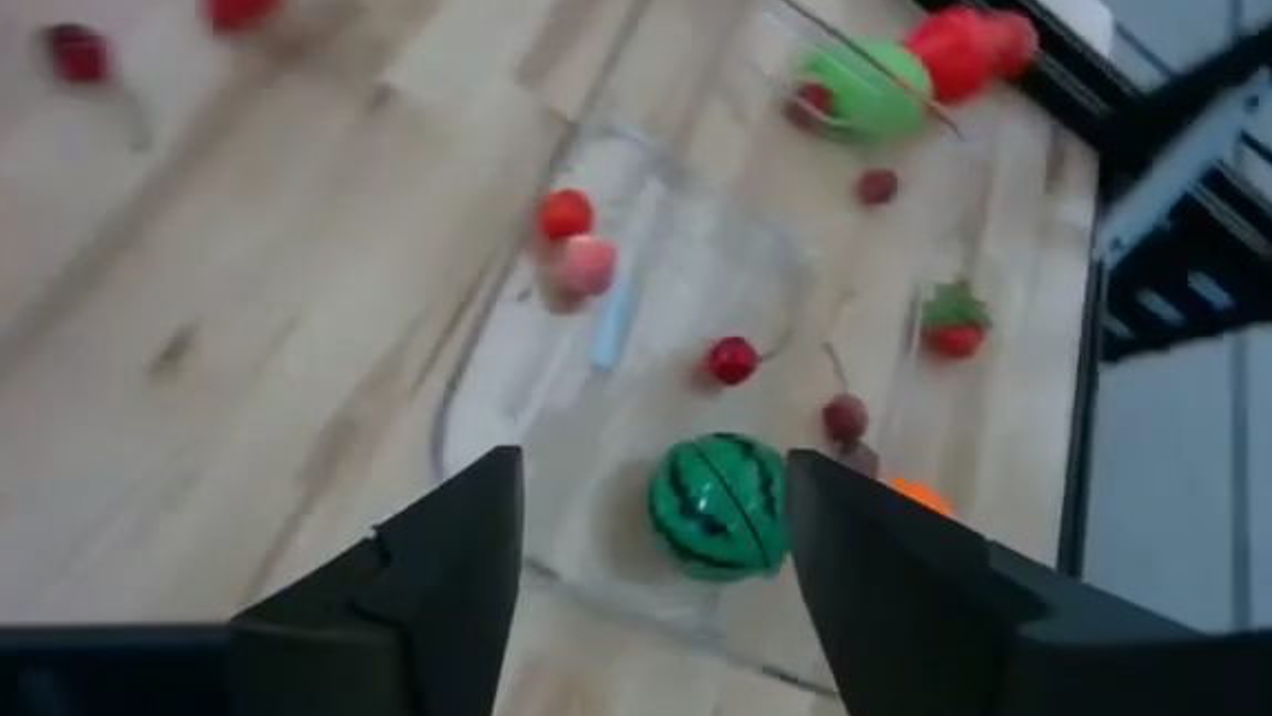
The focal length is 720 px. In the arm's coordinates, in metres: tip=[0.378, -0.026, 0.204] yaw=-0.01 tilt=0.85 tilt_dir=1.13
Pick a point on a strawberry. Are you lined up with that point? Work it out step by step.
Strawberry: at (956, 313)
Spot straight below the gripper: (400, 583)
Gap right in the image ≈ 0.286 m
Gap up in the image ≈ 0.153 m
Image right, in the arm's axes = (cos(yaw), sin(yaw)) = (cos(-0.01), sin(-0.01)) = (1.000, -0.010)
Image up, in the arm's axes = (-sin(yaw), cos(yaw)) = (0.010, 1.000)
Move = gap right × image right + gap up × image up = 0.286 × (1.000, -0.010) + 0.153 × (0.010, 1.000) = (0.288, 0.150) m
Goal = tip + move = (0.378, -0.026) + (0.288, 0.150) = (0.666, 0.124) m
Distance to move = √(0.288² + 0.150²) = 0.325 m
Lined up (within 0.02 m)? 0.325 ≥ 0.02, so no
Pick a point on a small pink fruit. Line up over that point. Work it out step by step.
Small pink fruit: at (588, 253)
Spot straight below the gripper: (400, 583)
Gap right in the image ≈ 0.063 m
Gap up in the image ≈ 0.141 m
Image right, in the arm's axes = (cos(yaw), sin(yaw)) = (cos(-0.01), sin(-0.01)) = (1.000, -0.010)
Image up, in the arm's axes = (-sin(yaw), cos(yaw)) = (0.010, 1.000)
Move = gap right × image right + gap up × image up = 0.063 × (1.000, -0.010) + 0.141 × (0.010, 1.000) = (0.064, 0.140) m
Goal = tip + move = (0.378, -0.026) + (0.064, 0.140) = (0.442, 0.114) m
Distance to move = √(0.064² + 0.140²) = 0.154 m
Lined up before the move (within 0.02 m)? 0.154 ≥ 0.02, so no
